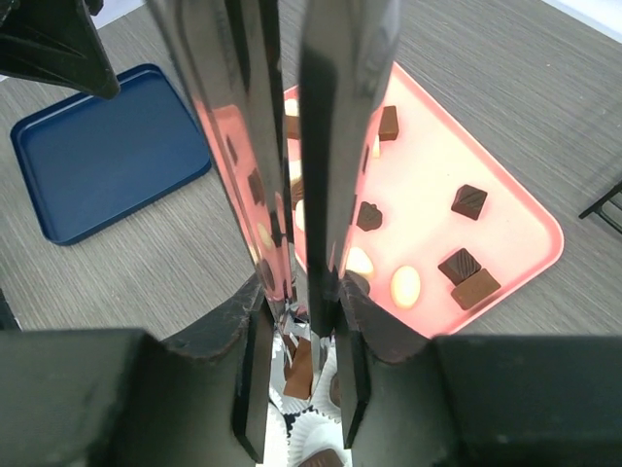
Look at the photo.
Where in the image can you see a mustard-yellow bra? I can't spot any mustard-yellow bra.
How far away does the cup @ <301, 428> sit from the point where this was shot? 27.4 cm
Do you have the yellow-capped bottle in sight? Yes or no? no
